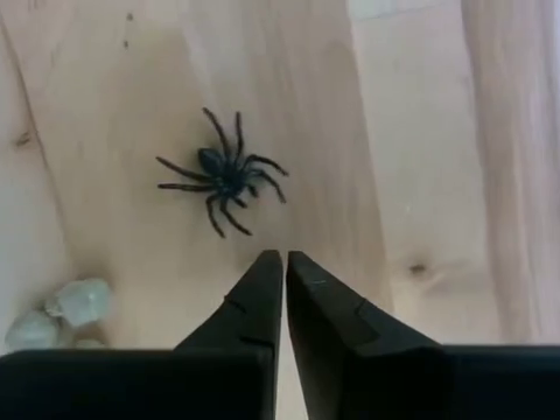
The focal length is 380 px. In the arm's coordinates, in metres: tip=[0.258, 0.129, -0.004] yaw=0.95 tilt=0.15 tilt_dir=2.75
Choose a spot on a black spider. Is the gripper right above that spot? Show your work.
Black spider: pixel (229, 176)
Where the gripper would land: (290, 267)
Gap right in the picture ≈ -0.018 m
Gap up in the picture ≈ 0.027 m
Picture right, in the arm's axes = (cos(yaw), sin(yaw)) = (cos(0.95), sin(0.95)) = (0.582, 0.813)
Picture up, in the arm's axes = (-sin(yaw), cos(yaw)) = (-0.813, 0.582)
Move = gap right × picture right + gap up × picture up = -0.018 × (0.582, 0.813) + 0.027 × (-0.813, 0.582) = (-0.032, 0.001) m
New position = tip + move = (0.258, 0.129) + (-0.032, 0.001) = (0.226, 0.130) m
Distance to move = √((-0.032)² + 0.001²) = 0.032 m
Lined up (within 0.02 m)? 0.032 ≥ 0.02, so no
